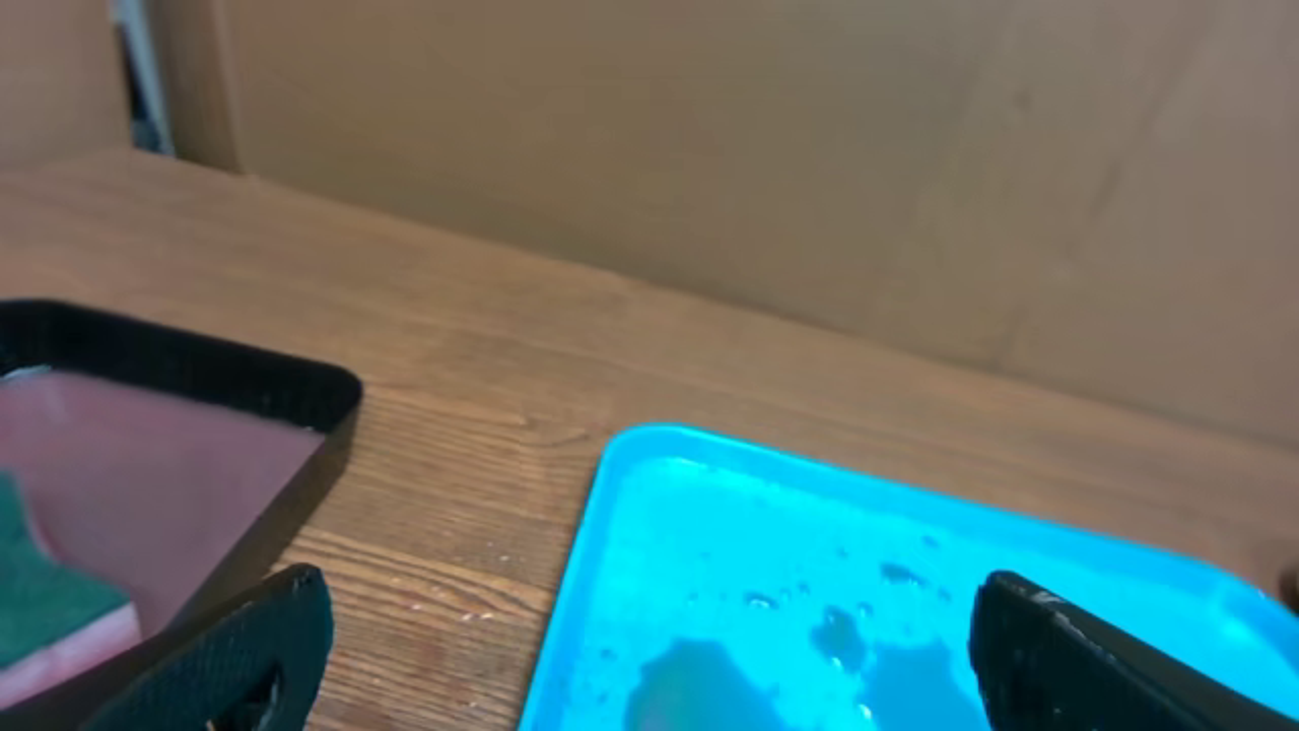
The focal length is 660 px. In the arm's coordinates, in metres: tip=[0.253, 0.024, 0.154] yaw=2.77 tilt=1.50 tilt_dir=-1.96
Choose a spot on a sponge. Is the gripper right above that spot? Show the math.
Sponge: at (55, 600)
Going straight down, the gripper lands: below the picture
Gap right in the picture: about -0.163 m
Gap up in the picture: about 0.078 m
Picture right, in the arm's axes = (cos(yaw), sin(yaw)) = (cos(2.77), sin(2.77)) = (-0.932, 0.363)
Picture up, in the arm's axes = (-sin(yaw), cos(yaw)) = (-0.363, -0.932)
Move = gap right * picture right + gap up * picture up = -0.163 * (-0.932, 0.363) + 0.078 * (-0.363, -0.932) = (0.124, -0.132) m
Target = tip + move = (0.253, 0.024) + (0.124, -0.132) = (0.377, -0.108) m
Distance to move = sqrt(0.124^2 + (-0.132)^2) = 0.181 m
Lined up (within 0.02 m)? 0.181 >= 0.02, so no
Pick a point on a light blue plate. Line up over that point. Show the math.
Light blue plate: at (774, 577)
Going straight down, the gripper lands: below the picture
Gap right in the picture: about 0.103 m
Gap up in the picture: about 0.166 m
Picture right, in the arm's axes = (cos(yaw), sin(yaw)) = (cos(2.77), sin(2.77)) = (-0.932, 0.363)
Picture up, in the arm's axes = (-sin(yaw), cos(yaw)) = (-0.363, -0.932)
Move = gap right * picture right + gap up * picture up = 0.103 * (-0.932, 0.363) + 0.166 * (-0.363, -0.932) = (-0.156, -0.117) m
Target = tip + move = (0.253, 0.024) + (-0.156, -0.117) = (0.097, -0.093) m
Distance to move = sqrt((-0.156)^2 + (-0.117)^2) = 0.195 m
Lined up already (within 0.02 m)? 0.195 >= 0.02, so no
